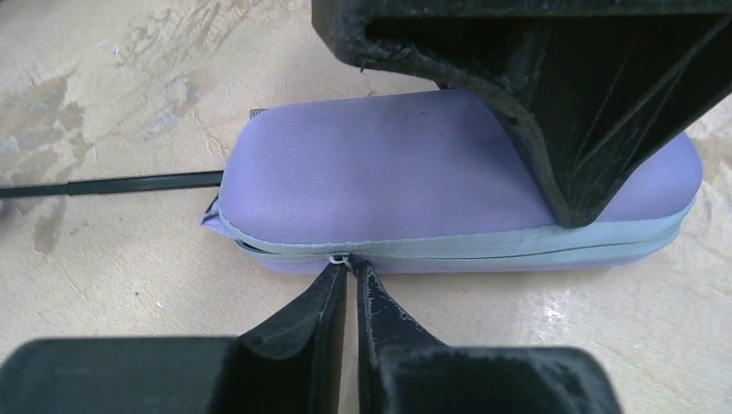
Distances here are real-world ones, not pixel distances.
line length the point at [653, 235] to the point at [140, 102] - 10.3 inches.
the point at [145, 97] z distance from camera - 8.6 inches.
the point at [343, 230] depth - 4.9 inches.
